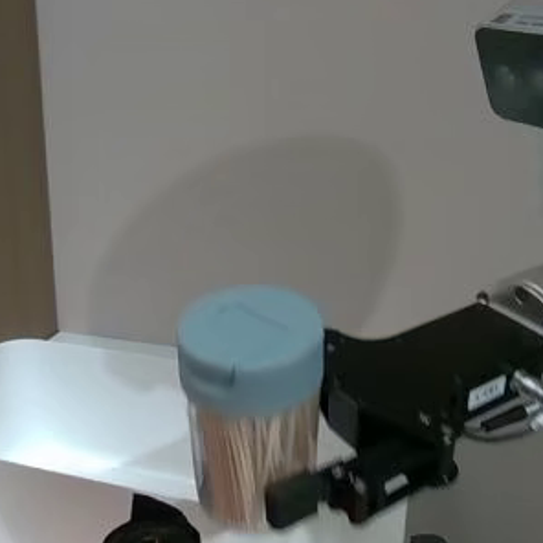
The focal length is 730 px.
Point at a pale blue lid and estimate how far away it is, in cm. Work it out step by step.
Position in the image: (248, 342)
Opposite edges: (178, 351), (321, 351)
Span in the image = 321 - 178 = 143 px
Real span ≈ 4.8 cm
Depth = focal length * real span / span in the image = 730 * 4.8 / 143 = 24.5 cm
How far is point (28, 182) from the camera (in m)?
0.896
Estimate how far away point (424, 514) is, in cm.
96.7
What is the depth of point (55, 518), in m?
0.476
